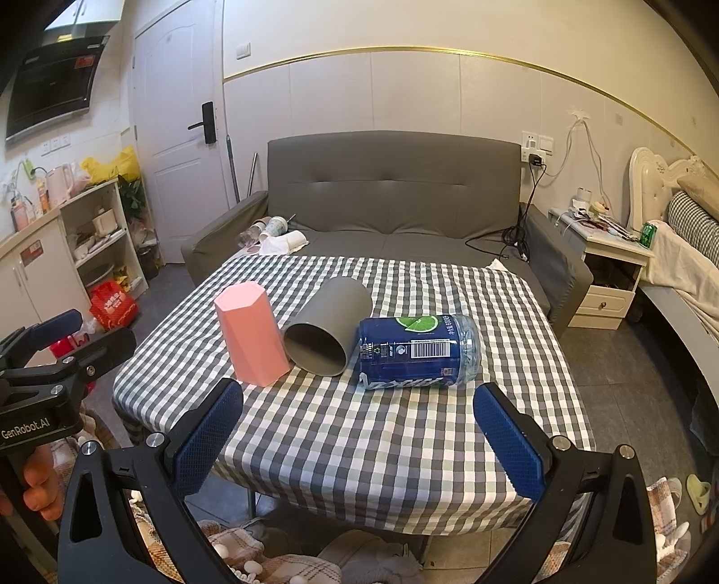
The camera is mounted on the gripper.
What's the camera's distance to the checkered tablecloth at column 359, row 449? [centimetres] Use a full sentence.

The camera is separated from the checkered tablecloth at column 359, row 449 by 21.3 cm.

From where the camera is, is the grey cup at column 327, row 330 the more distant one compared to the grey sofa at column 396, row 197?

no

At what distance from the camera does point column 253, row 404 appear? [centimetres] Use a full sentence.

The camera is separated from point column 253, row 404 by 25.4 cm.

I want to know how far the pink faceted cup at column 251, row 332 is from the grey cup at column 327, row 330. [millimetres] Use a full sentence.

Going straight from the pink faceted cup at column 251, row 332 to the grey cup at column 327, row 330 covers 72 mm.

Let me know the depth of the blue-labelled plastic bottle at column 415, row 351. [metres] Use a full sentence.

The distance from the camera to the blue-labelled plastic bottle at column 415, row 351 is 0.234 m.

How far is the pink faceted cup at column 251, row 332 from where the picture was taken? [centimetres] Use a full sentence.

The z-distance from the camera to the pink faceted cup at column 251, row 332 is 24.4 cm.

